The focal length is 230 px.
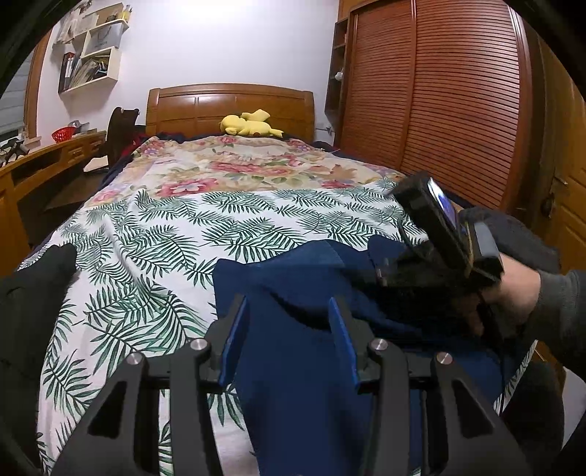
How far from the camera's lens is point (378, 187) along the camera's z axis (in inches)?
30.76

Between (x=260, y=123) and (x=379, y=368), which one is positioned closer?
(x=379, y=368)

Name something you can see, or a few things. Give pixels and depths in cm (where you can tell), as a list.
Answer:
- blue garment [293,304]
- bed [175,227]: 42.5 cm
- dark garment [33,293]
- leaf-print sheet [158,234]: 38.9 cm

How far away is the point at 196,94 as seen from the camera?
55.78 inches

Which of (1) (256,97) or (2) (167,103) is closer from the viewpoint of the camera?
(2) (167,103)

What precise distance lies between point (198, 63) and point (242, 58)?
1.257ft

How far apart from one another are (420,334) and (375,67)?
5.492ft

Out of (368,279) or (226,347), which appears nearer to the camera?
(226,347)

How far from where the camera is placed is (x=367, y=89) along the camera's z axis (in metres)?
1.27

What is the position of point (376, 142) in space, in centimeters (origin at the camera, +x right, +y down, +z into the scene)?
(57.1, -67.0, 131.5)

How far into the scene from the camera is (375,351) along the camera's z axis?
0.07m

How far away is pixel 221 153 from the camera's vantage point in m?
1.21

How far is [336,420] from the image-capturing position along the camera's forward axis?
0.13 meters

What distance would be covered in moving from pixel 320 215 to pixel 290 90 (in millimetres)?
1737

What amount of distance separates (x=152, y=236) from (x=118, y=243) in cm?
7.7

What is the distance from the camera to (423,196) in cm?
14.9

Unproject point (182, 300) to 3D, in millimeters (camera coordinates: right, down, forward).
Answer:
(-137, 71, 255)

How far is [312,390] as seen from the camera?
158 millimetres
